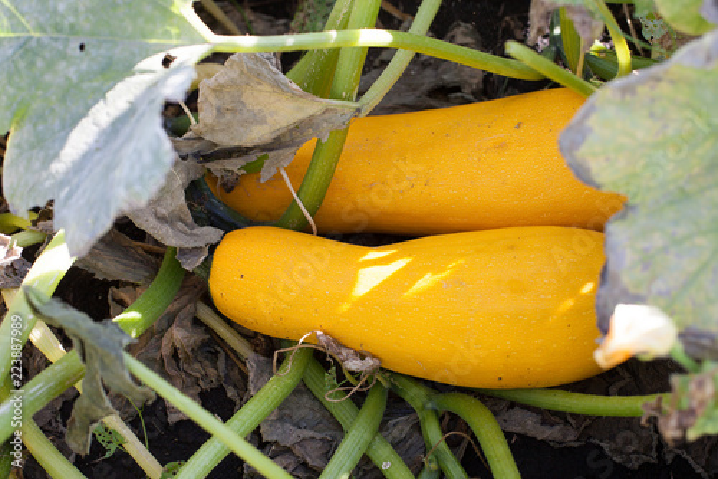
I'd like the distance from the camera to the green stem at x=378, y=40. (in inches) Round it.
22 inches
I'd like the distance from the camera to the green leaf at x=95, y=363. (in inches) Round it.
21 inches
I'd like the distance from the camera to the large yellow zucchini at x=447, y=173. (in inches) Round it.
26 inches
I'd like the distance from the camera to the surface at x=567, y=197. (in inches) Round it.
26 inches
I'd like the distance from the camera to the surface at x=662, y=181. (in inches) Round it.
19 inches
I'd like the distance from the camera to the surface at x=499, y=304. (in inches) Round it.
24 inches
